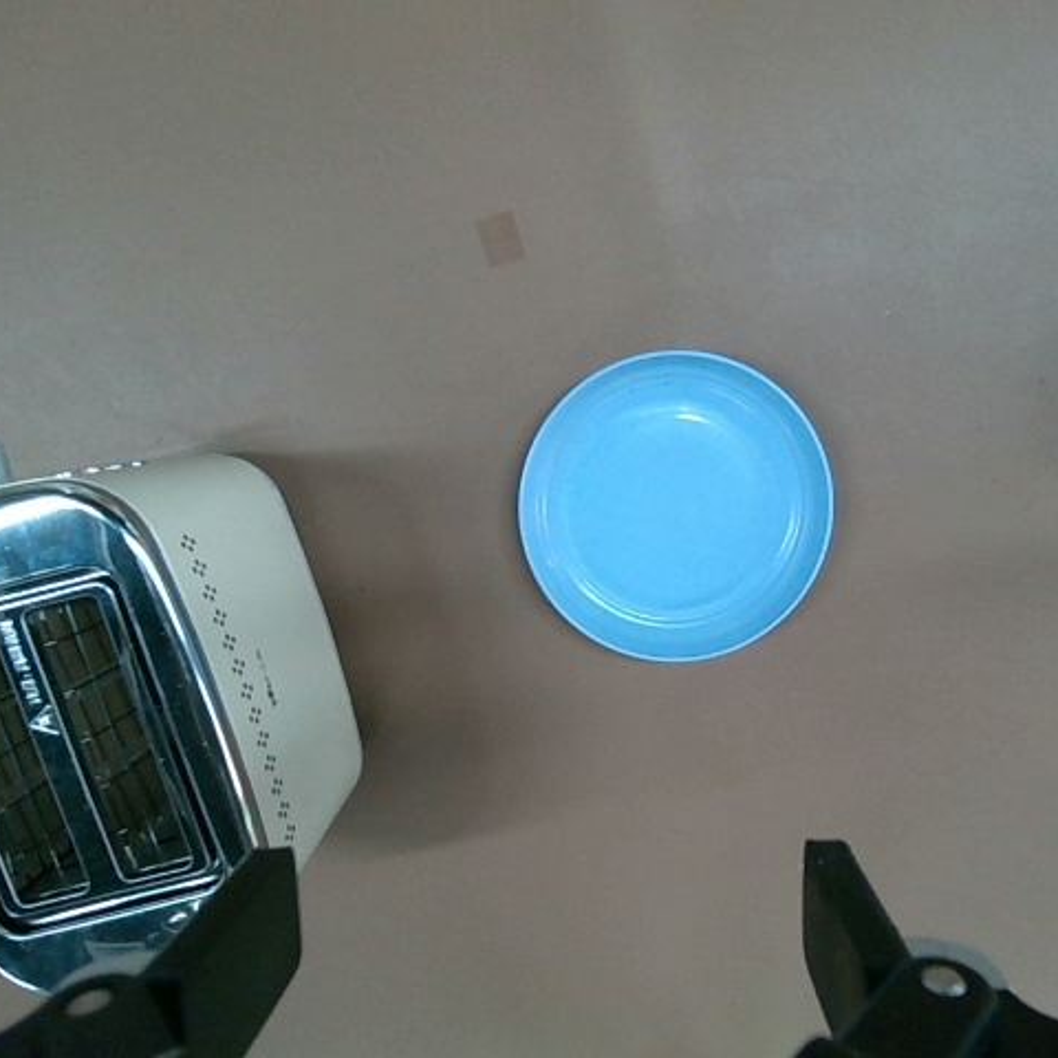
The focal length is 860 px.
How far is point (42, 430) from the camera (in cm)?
55.2
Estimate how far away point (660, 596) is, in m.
0.565
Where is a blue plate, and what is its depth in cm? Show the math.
Position in the image: (675, 483)
Endpoints: (519, 505), (834, 505)
Size in the image = 834 - 519 = 315 px
Real size ≈ 20.1 cm
Depth = focal length × real size / size in the image = 860 × 20.1 / 315 = 54.9 cm
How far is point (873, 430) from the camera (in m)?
0.558
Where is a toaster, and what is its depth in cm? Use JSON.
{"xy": [126, 717], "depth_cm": 42.6}
